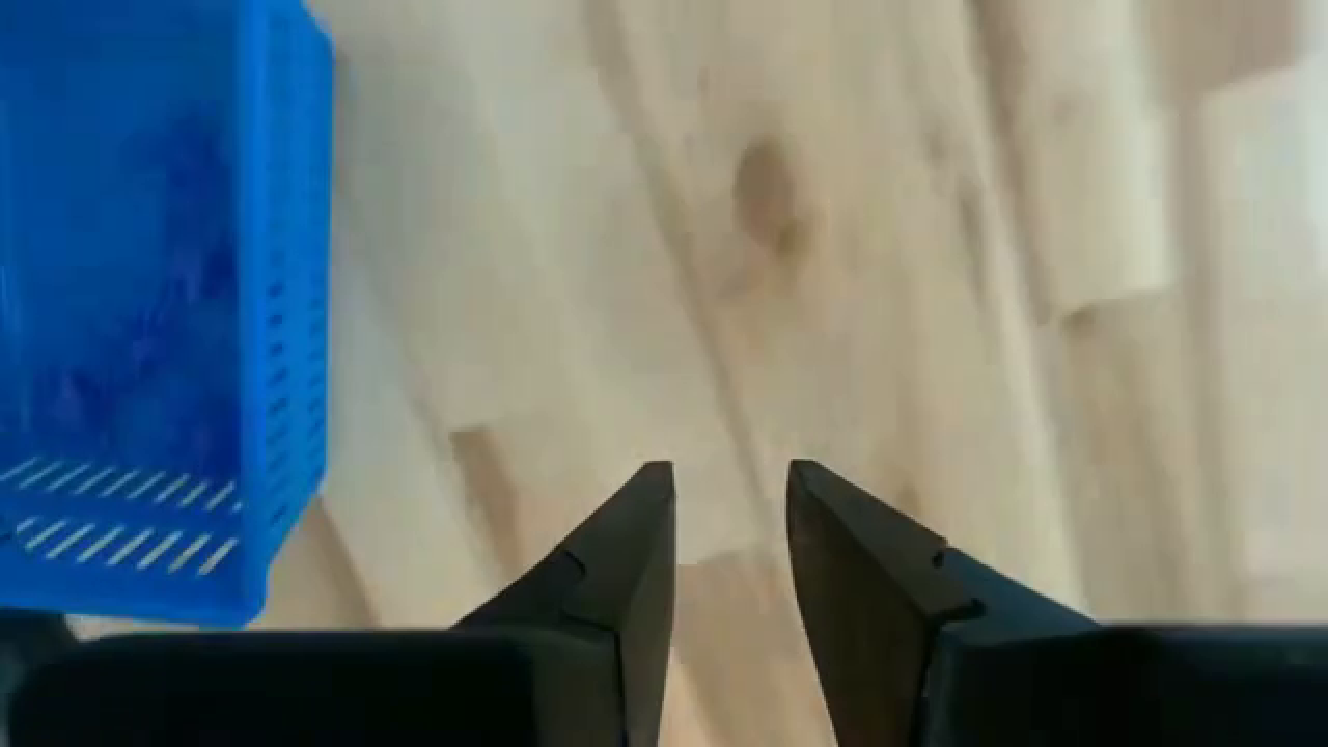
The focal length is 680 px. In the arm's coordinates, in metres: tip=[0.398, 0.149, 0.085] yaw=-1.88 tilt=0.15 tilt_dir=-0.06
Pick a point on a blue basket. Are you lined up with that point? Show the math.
Blue basket: pixel (169, 92)
Spot straight below the gripper: (723, 371)
Gap right in the picture ≈ -0.148 m
Gap up in the picture ≈ 0.076 m
Picture right, in the arm's axes = (cos(yaw), sin(yaw)) = (cos(-1.88), sin(-1.88)) = (-0.304, -0.953)
Picture up, in the arm's axes = (-sin(yaw), cos(yaw)) = (0.953, -0.304)
Move = gap right × picture right + gap up × picture up = -0.148 × (-0.304, -0.953) + 0.076 × (0.953, -0.304) = (0.117, 0.118) m
Goal = tip + move = (0.398, 0.149) + (0.117, 0.118) = (0.515, 0.267) m
Length of the move = √(0.117² + 0.118²) = 0.166 m
Lined up (within 0.02 m)? 0.166 ≥ 0.02, so no
